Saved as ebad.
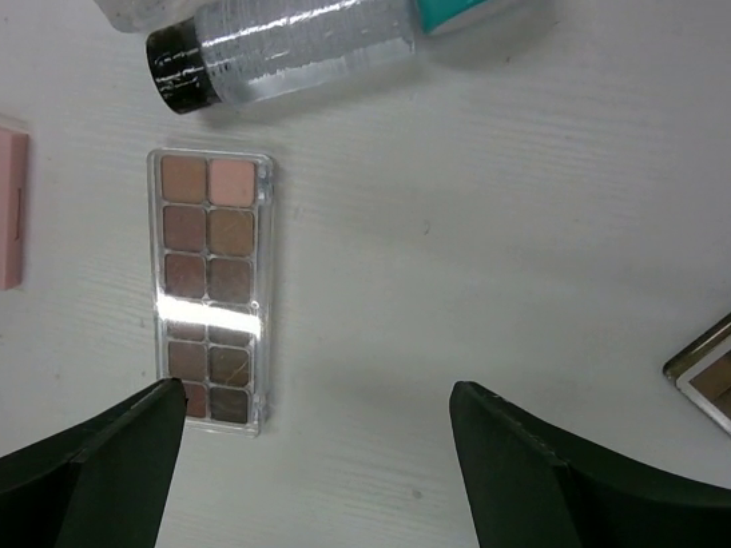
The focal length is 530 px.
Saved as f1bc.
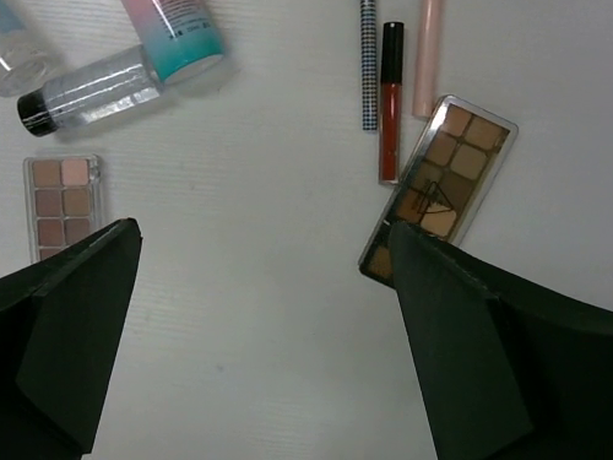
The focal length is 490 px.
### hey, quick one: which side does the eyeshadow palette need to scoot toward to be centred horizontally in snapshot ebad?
right

